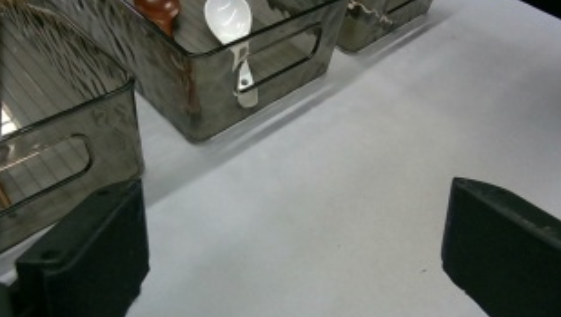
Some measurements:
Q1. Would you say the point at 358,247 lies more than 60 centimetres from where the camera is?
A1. Nope.

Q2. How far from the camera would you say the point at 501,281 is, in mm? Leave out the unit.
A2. 80

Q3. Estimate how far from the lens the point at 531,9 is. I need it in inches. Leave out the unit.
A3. 19.7

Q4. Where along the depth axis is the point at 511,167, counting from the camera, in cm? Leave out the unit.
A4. 31.5

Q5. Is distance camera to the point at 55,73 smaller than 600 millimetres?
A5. Yep.

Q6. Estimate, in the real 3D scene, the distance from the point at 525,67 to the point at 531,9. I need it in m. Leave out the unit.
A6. 0.140

